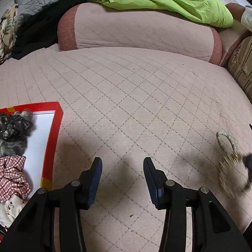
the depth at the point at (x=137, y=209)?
Somewhere near 12.8 cm.

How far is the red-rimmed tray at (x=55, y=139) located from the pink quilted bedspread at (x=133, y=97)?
Best guess: 16.3 cm.

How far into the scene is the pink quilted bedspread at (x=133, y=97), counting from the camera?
It's about 23.0 cm away.

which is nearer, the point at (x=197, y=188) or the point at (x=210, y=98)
Looks like the point at (x=197, y=188).

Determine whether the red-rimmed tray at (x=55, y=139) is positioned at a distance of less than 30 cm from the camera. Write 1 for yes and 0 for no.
1

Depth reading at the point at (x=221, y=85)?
Looks like 31.0 cm.

